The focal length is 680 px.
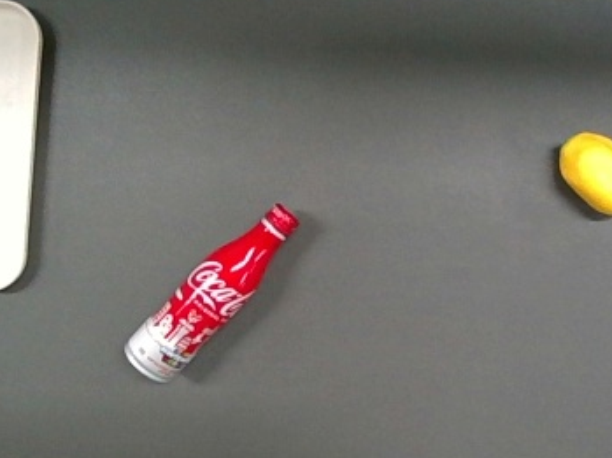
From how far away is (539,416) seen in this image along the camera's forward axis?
0.606 m

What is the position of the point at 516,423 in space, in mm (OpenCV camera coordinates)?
(197, 183, 609)

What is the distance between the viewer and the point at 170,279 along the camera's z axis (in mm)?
654

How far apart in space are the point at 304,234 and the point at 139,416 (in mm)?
234

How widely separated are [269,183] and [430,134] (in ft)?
0.513

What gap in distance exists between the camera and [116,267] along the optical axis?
66.0 cm

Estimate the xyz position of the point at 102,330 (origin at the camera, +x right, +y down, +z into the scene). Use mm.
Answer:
(-190, 97, 663)

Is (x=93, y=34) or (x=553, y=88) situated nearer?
(x=553, y=88)

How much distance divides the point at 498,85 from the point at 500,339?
0.236 meters

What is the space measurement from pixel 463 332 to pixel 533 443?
4.90 inches

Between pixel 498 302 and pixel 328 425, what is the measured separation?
0.197 metres

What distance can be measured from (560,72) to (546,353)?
261mm

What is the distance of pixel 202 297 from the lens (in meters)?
0.583

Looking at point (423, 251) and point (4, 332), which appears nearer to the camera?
point (423, 251)

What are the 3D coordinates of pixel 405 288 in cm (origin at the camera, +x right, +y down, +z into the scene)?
(9.3, 5.6, 62.3)

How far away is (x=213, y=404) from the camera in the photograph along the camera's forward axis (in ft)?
2.125

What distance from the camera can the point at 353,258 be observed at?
2.065ft

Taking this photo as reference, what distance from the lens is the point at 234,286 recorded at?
58.7 centimetres

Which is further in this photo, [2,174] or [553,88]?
[2,174]

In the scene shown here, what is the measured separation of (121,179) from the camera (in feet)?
2.163

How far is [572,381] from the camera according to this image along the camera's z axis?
602 mm
